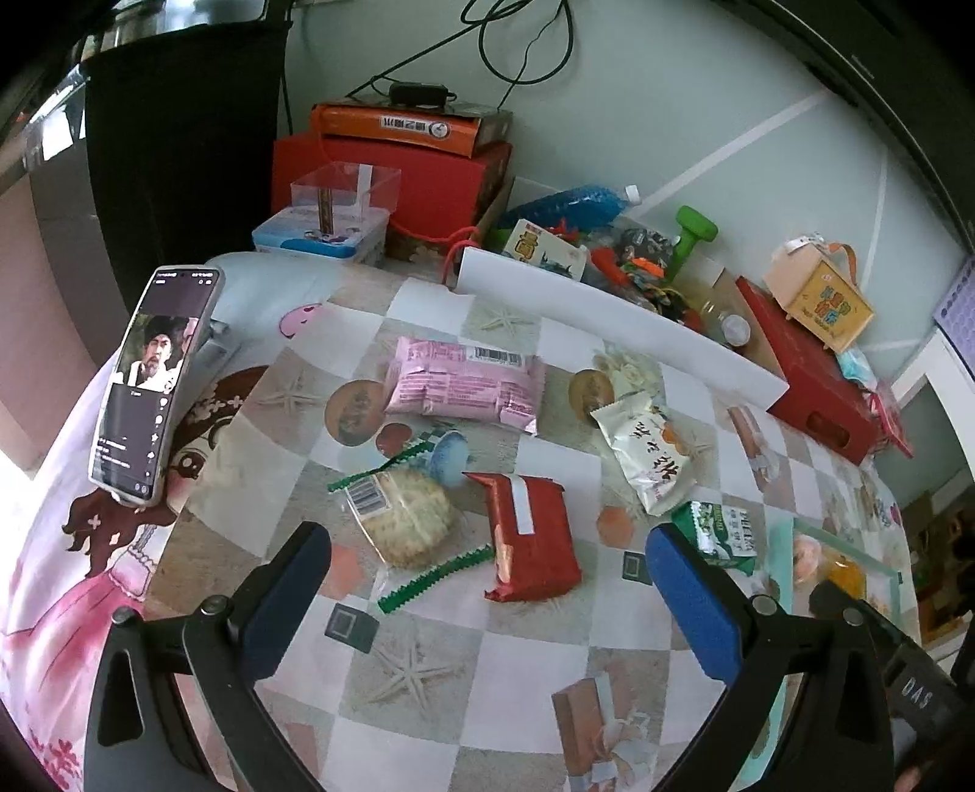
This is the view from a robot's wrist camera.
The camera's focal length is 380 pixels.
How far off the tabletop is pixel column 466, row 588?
0.0 centimeters

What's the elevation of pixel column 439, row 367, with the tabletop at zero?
3.4 centimeters

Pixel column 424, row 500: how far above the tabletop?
2.1 centimeters

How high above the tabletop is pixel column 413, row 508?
2.1 centimeters

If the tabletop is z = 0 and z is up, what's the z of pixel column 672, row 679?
0.0 centimeters

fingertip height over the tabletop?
7.9 centimeters

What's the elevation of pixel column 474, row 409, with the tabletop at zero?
1.9 centimeters

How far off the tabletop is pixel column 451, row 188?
4.5 centimeters

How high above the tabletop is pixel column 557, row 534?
2.3 centimeters

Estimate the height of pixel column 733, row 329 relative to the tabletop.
2.3 centimeters

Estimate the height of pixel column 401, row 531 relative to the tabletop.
2.2 centimeters

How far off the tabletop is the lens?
20.2 centimeters

